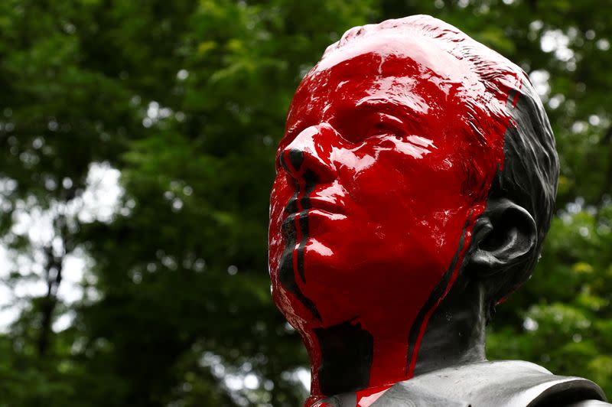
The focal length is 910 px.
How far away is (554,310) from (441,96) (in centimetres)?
481

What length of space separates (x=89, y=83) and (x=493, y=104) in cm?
742

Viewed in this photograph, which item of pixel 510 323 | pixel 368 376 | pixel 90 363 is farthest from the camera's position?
pixel 90 363

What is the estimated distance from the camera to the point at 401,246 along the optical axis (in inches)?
88.0

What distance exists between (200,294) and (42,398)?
1918 mm

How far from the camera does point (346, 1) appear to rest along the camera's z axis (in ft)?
26.6

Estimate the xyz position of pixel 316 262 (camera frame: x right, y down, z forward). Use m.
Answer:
(0.03, 0.15, 2.24)

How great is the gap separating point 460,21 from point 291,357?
3590mm

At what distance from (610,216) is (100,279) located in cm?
539

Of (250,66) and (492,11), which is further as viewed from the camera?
(492,11)

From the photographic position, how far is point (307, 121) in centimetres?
253

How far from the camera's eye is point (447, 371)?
88.7 inches

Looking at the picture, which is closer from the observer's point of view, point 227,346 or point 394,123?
point 394,123

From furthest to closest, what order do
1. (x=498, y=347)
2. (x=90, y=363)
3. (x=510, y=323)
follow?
1. (x=90, y=363)
2. (x=510, y=323)
3. (x=498, y=347)

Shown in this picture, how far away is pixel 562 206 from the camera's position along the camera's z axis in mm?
10062

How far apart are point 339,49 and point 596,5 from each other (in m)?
8.11

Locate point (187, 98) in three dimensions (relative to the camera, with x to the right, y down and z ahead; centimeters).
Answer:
(-107, -95, 816)

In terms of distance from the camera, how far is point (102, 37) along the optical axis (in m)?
10.3

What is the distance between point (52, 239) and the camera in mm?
11711

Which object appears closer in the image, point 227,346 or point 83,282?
point 227,346

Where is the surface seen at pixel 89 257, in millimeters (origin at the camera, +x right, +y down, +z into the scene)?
(-2611, 651, 10953)

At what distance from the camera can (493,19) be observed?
9.37 m

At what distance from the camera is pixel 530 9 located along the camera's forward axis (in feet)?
33.4
